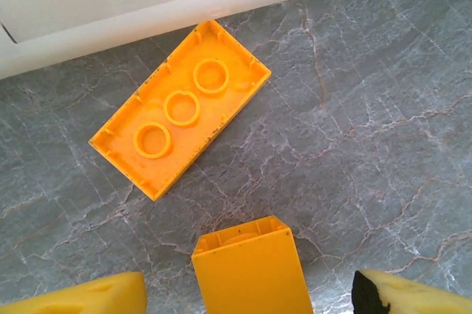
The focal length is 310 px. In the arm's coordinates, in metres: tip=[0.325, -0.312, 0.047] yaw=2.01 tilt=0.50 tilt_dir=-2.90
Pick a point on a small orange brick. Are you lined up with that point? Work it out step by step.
Small orange brick: pixel (256, 290)
Where the gripper would land: (245, 286)
Offset right in the image ≈ 0.003 m
Offset up in the image ≈ -0.001 m
Image right, in the arm's axes = (cos(yaw), sin(yaw)) = (cos(2.01), sin(2.01)) = (-0.425, 0.905)
Image up, in the arm's axes = (-sin(yaw), cos(yaw)) = (-0.905, -0.425)
Move = offset right * image right + offset up * image up = 0.003 * (-0.425, 0.905) + (-0.001) * (-0.905, -0.425) = (0.000, 0.003) m
Target = tip + move = (0.325, -0.312) + (0.000, 0.003) = (0.325, -0.309) m
Distance to move = sqrt(0.000^2 + 0.003^2) = 0.003 m
Lined up (within 0.02 m)? 0.003 < 0.02, so yes
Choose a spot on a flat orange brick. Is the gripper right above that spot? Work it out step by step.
Flat orange brick: pixel (180, 107)
Where the gripper would land: (245, 286)
Offset right in the image ≈ -0.022 m
Offset up in the image ≈ 0.060 m
Image right, in the arm's axes = (cos(yaw), sin(yaw)) = (cos(2.01), sin(2.01)) = (-0.425, 0.905)
Image up, in the arm's axes = (-sin(yaw), cos(yaw)) = (-0.905, -0.425)
Move = offset right * image right + offset up * image up = -0.022 * (-0.425, 0.905) + 0.060 * (-0.905, -0.425) = (-0.045, -0.045) m
Target = tip + move = (0.325, -0.312) + (-0.045, -0.045) = (0.280, -0.357) m
Distance to move = sqrt((-0.045)^2 + (-0.045)^2) = 0.064 m
Lined up (within 0.02 m)? 0.064 >= 0.02, so no
